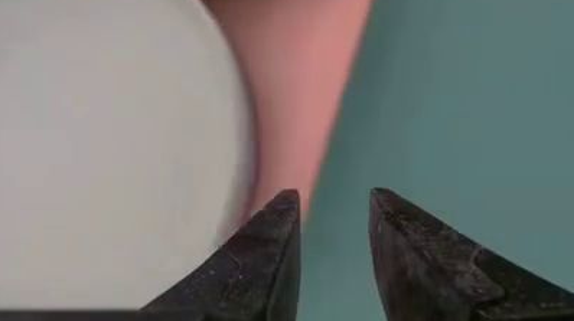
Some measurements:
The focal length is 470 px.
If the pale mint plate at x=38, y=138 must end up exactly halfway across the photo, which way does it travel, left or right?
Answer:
right
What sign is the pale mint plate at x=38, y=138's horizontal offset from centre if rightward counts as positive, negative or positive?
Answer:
negative
